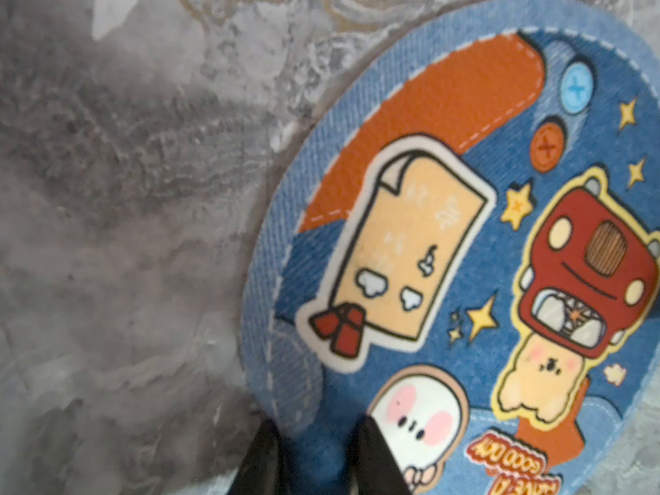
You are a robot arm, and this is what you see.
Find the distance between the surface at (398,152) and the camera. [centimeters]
9 cm.
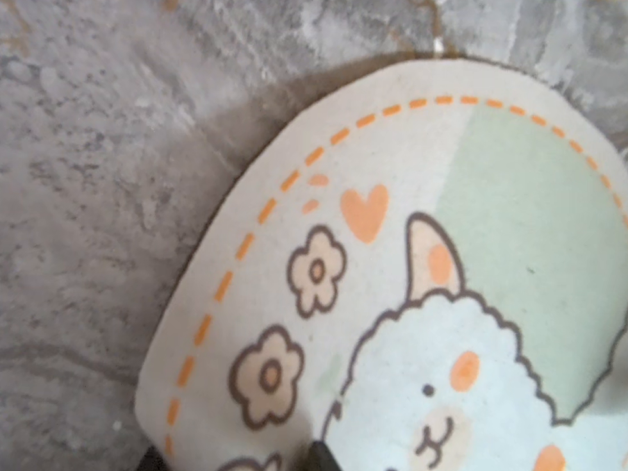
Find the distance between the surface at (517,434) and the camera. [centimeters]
14 cm.
